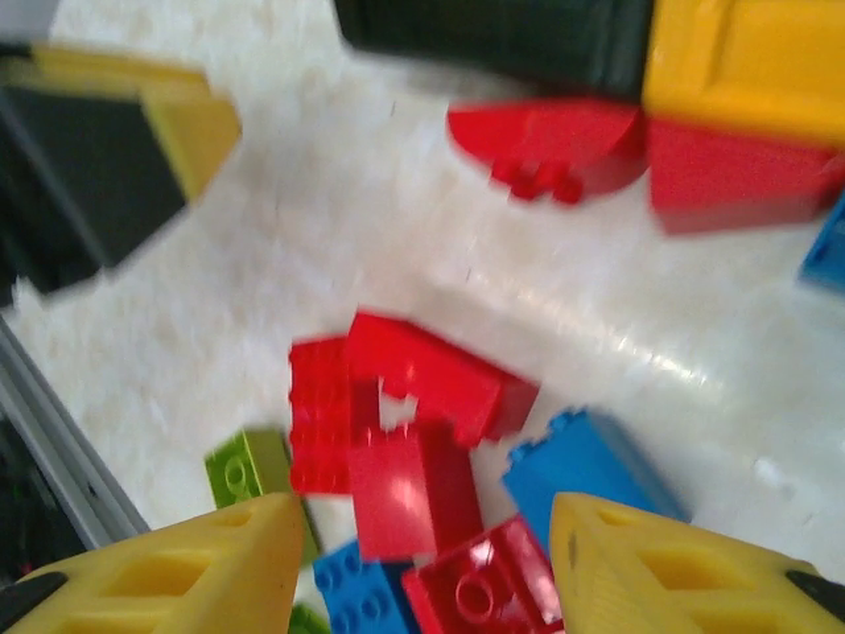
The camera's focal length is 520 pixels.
The small blue brick at [585, 455] stays put while the lime green plastic brick at [247, 468] is moved to it. Is that move closer to the camera or farther from the camera?
=> Closer
In the camera's frame, what displacement brings the red lego at [415, 498] to where the small blue brick at [585, 455] is? Give left/right, up/down and forward/back.
=> Right by 4.6 cm, then up by 2.1 cm, then back by 2.7 cm
which way does the red lego at [415, 498] need to move to get to the lime green plastic brick at [247, 468]? left or right?
=> Left
